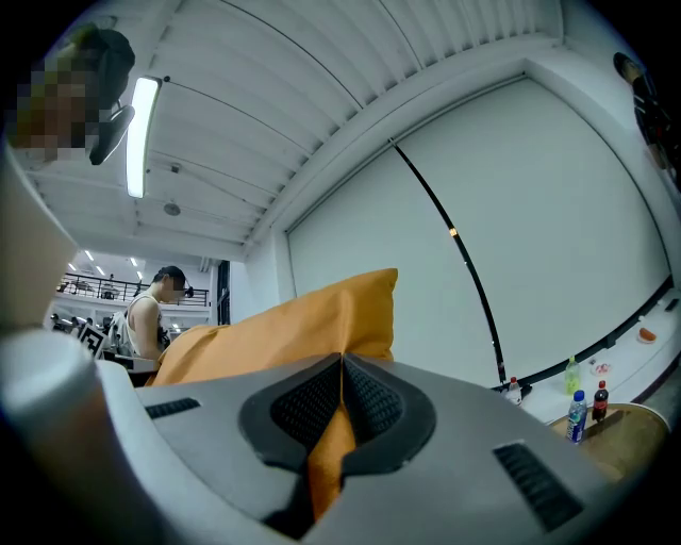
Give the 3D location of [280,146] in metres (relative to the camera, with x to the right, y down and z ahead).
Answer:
(-0.658, -1.330, 1.332)

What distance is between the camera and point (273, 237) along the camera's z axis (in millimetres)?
1999

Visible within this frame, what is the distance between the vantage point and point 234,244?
2513mm

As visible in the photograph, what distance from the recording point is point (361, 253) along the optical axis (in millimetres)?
1343

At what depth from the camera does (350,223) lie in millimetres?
1451

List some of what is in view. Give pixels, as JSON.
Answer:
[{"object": "pillow", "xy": [286, 330]}, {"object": "cloth", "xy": [330, 448]}]

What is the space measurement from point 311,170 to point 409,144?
1.003m

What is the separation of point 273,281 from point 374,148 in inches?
71.25

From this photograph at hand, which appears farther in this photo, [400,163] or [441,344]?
[400,163]

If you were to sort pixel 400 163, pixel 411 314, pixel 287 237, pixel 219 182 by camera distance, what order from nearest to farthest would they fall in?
pixel 411 314, pixel 400 163, pixel 219 182, pixel 287 237

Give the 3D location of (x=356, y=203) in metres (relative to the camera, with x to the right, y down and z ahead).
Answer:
(0.123, -0.665, 1.427)

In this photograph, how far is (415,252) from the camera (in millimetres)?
1050

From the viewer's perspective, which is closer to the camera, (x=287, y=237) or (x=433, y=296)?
(x=433, y=296)

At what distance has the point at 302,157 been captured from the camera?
152.3cm

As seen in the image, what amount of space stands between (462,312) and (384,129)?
1.610 meters

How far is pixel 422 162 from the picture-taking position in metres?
1.042

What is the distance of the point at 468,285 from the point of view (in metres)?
0.815

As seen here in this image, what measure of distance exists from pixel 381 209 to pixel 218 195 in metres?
1.985
